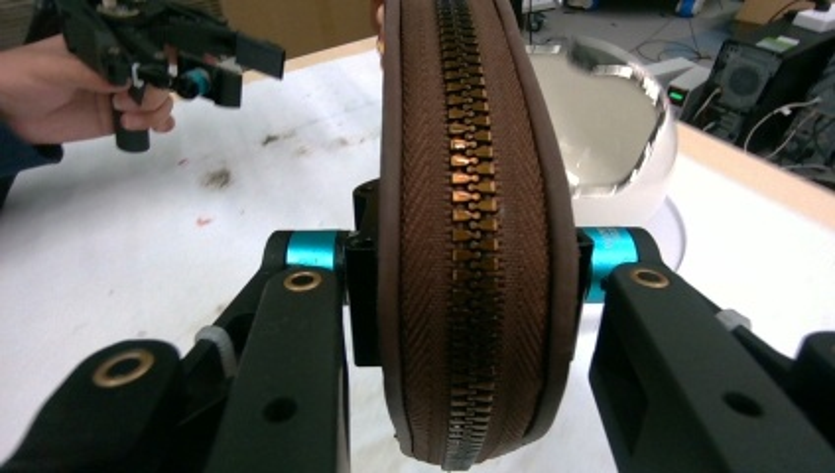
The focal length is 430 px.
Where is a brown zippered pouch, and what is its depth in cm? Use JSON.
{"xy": [479, 257], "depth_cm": 6.9}
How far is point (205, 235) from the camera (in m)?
0.315
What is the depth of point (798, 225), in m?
0.284
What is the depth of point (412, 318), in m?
0.071
